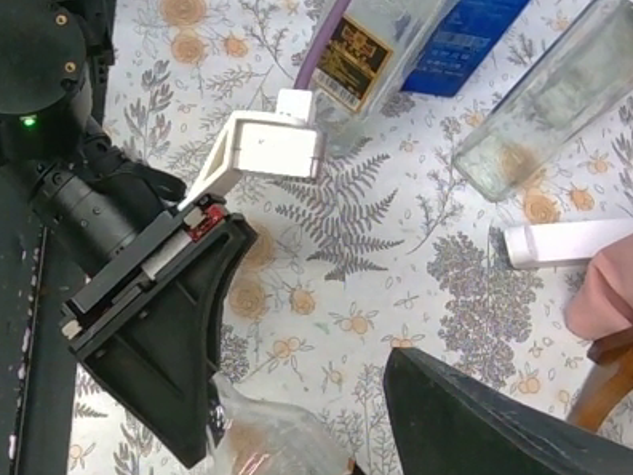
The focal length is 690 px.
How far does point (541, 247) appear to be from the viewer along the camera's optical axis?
21.51 inches

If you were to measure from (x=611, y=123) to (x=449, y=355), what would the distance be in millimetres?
264

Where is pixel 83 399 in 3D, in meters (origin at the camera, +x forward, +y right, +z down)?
(0.434, -0.154, 0.107)

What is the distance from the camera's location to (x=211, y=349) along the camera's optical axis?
364 mm

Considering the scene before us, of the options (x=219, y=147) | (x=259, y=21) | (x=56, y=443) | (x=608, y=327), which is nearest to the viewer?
(x=219, y=147)

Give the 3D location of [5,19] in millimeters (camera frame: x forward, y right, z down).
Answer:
(274, -129, -91)

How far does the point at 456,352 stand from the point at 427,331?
0.025m

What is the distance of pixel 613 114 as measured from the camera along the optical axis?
0.643m

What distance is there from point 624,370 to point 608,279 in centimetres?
6.3

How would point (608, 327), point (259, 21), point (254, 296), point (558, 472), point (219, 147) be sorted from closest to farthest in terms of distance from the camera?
point (558, 472)
point (219, 147)
point (254, 296)
point (608, 327)
point (259, 21)

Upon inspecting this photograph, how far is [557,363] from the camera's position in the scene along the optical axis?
536 millimetres

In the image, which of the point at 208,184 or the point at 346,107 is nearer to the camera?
the point at 208,184

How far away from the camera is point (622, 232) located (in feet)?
1.877

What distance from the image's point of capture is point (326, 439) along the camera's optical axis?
33.9 cm

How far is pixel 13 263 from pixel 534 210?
15.82 inches

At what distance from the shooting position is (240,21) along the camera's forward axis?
583 millimetres

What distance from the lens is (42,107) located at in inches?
10.48

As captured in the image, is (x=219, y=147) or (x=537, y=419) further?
(x=219, y=147)

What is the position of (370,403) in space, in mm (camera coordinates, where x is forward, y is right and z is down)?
(486, 35, 115)

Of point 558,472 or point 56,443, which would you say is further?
point 56,443

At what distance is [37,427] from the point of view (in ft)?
1.385

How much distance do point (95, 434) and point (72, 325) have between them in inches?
5.82

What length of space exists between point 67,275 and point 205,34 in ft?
0.768
